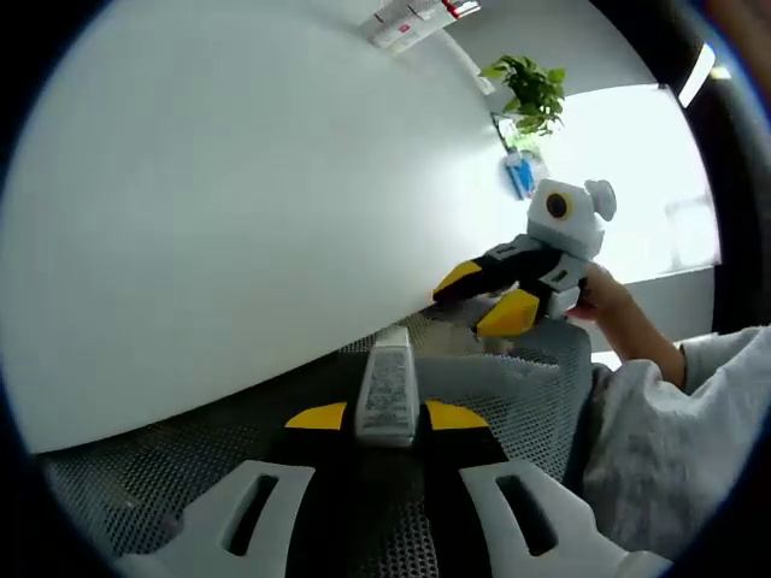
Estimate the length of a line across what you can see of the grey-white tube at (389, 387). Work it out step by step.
Actual span ≈ 2.6 cm
Edge pixels: (360, 387), (417, 387)
Apparent span = 417 - 360 = 57 px
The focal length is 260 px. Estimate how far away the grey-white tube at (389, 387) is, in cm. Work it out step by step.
Distance = focal length * actual span / apparent span = 260 * 2.6 / 57 = 11.9 cm
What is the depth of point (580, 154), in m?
1.549
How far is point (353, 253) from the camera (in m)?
0.177
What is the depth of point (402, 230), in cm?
22.3
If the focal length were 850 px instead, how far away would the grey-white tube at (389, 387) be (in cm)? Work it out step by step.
Distance = focal length * actual span / apparent span = 850 * 2.6 / 57 = 38.8 cm
